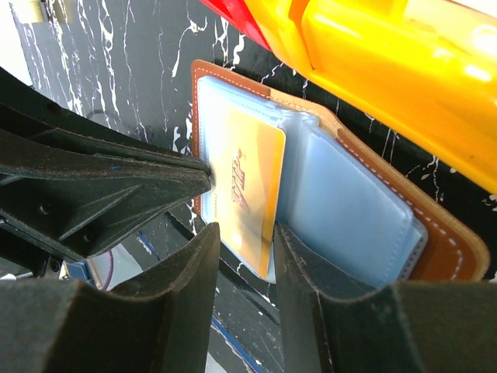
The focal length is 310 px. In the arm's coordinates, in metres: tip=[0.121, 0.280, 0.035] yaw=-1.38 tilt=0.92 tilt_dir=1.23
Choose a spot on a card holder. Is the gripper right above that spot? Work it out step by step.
Card holder: pixel (454, 254)
Where the gripper would land: (256, 224)
Gap right in the image ≈ 0.083 m
Gap up in the image ≈ 0.027 m (measured in the arm's xy plane; from this camera angle, the point appears below the landing spot)
Image right, in the arm's axes = (cos(yaw), sin(yaw)) = (cos(-1.38), sin(-1.38)) = (0.190, -0.982)
Image up, in the arm's axes = (-sin(yaw), cos(yaw)) = (0.982, 0.190)
Move = gap right × image right + gap up × image up = 0.083 × (0.190, -0.982) + 0.027 × (0.982, 0.190) = (0.042, -0.076) m
Goal = tip + move = (0.121, 0.280) + (0.042, -0.076) = (0.163, 0.204) m
Length of the move = √(0.042² + (-0.076)²) = 0.087 m
Lined up (within 0.02 m)? 0.087 ≥ 0.02, so no
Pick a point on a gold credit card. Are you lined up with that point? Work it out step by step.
Gold credit card: pixel (245, 155)
Where the gripper would land: (256, 224)
Gap right in the image ≈ -0.007 m
Gap up in the image ≈ 0.035 m
Image right, in the arm's axes = (cos(yaw), sin(yaw)) = (cos(-1.38), sin(-1.38)) = (0.190, -0.982)
Image up, in the arm's axes = (-sin(yaw), cos(yaw)) = (0.982, 0.190)
Move = gap right × image right + gap up × image up = -0.007 × (0.190, -0.982) + 0.035 × (0.982, 0.190) = (0.033, 0.014) m
Goal = tip + move = (0.121, 0.280) + (0.033, 0.014) = (0.154, 0.294) m
Length of the move = √(0.033² + 0.014²) = 0.036 m
Lined up (within 0.02 m)? 0.036 ≥ 0.02, so no
